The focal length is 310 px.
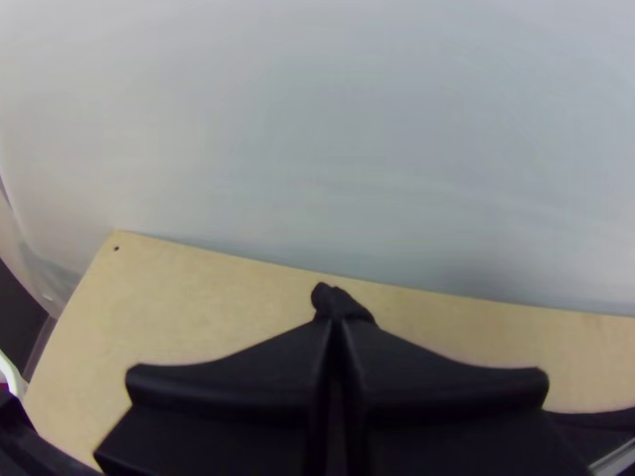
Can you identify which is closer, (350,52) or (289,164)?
(350,52)

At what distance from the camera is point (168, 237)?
0.313m

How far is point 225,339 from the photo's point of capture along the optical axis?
23.8cm

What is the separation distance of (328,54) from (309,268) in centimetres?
20.8

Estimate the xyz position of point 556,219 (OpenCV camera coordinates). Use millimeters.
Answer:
(226, -19, 223)

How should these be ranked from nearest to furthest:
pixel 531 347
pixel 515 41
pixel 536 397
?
1. pixel 536 397
2. pixel 515 41
3. pixel 531 347

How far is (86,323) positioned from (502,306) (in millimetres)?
424

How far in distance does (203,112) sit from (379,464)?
23.8cm

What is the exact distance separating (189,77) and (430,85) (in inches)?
6.73

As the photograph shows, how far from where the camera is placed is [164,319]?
0.805ft

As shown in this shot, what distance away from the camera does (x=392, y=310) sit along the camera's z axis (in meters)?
0.263

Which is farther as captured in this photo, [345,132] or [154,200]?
[154,200]

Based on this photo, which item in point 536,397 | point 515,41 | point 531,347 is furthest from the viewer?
point 531,347

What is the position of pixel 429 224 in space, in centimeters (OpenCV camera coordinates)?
(9.8, -1.2, 25.4)

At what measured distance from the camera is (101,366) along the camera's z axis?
205mm

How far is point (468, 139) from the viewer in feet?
0.638

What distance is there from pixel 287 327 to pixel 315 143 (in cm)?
15.1

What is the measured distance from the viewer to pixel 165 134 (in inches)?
8.84

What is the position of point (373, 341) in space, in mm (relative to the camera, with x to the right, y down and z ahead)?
(14, 26, 72)

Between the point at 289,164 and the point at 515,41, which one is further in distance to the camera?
the point at 289,164

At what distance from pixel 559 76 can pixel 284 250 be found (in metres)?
0.288

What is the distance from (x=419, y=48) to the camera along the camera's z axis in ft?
0.515

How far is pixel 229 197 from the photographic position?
26.5 centimetres
